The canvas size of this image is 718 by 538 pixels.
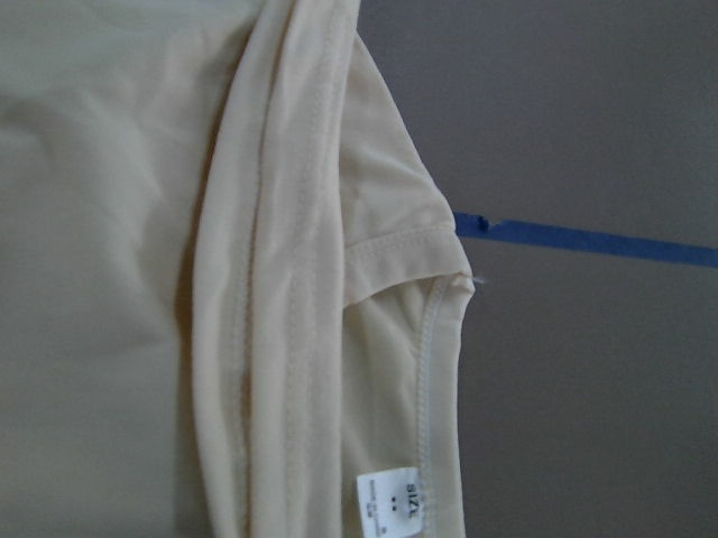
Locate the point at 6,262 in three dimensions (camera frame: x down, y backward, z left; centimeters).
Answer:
(-0.1, -13.2, 9.0)

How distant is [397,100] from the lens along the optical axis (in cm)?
21.0

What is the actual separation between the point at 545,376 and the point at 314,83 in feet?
0.465

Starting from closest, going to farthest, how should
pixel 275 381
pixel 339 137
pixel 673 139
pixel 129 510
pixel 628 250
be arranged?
1. pixel 129 510
2. pixel 275 381
3. pixel 339 137
4. pixel 628 250
5. pixel 673 139

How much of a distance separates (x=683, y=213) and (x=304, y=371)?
21.3cm

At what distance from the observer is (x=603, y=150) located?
0.814 ft

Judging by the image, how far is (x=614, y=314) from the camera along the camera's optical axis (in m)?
0.226

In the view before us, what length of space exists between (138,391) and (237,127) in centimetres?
8.7

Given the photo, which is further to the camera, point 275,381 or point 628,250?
point 628,250

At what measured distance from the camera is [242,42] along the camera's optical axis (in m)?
0.179

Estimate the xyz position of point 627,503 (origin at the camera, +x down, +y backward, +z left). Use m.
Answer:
(0.094, -0.205, -0.106)

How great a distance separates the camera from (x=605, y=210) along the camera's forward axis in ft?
0.784

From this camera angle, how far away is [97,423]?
0.441ft

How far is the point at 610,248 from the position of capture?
0.770ft

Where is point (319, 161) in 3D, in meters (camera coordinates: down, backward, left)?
(-0.036, -0.178, 0.014)

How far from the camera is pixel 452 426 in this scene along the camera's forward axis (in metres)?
0.180

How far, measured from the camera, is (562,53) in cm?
25.5

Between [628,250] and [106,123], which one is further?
[628,250]

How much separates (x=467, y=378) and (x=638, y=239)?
0.117 meters

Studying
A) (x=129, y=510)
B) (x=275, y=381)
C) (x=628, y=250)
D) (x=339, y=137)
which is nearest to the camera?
(x=129, y=510)

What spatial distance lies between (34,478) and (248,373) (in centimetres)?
5.7

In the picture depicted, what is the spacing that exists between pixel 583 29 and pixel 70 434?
0.929ft

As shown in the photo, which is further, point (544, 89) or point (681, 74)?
point (681, 74)
